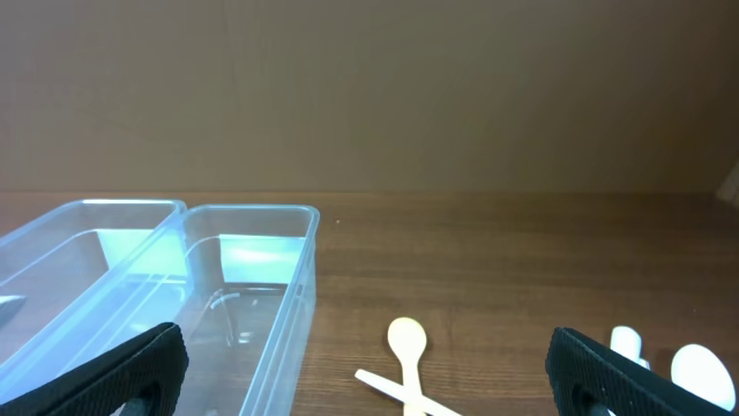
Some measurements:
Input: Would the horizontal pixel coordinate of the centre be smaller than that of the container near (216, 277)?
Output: no
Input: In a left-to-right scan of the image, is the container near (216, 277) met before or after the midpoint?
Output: before
